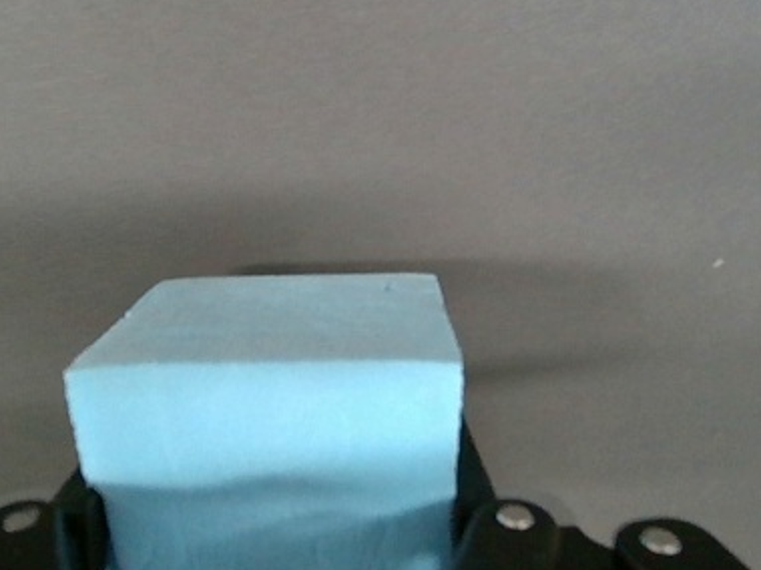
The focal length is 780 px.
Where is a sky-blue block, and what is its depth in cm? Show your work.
Pixel: (268, 420)
Opposite edges: (83, 466), (454, 466)
Apparent size = 454 - 83 = 371 px
Actual size ≈ 6.0 cm
Distance = focal length × actual size / apparent size = 780 × 6.0 / 371 = 12.6 cm
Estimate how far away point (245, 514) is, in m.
0.130
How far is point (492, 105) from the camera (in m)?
0.183
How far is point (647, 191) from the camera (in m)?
0.188
